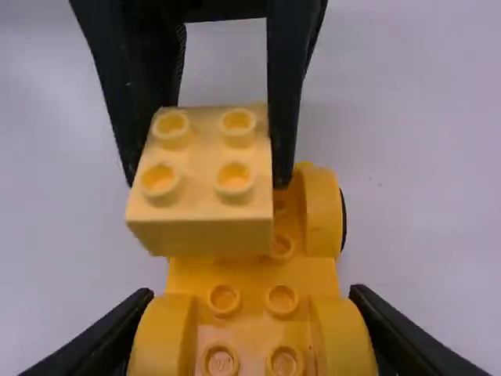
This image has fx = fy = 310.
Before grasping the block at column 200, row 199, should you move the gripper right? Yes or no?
No
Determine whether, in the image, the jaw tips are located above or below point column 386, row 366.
Above
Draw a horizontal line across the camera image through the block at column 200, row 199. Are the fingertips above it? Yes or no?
No
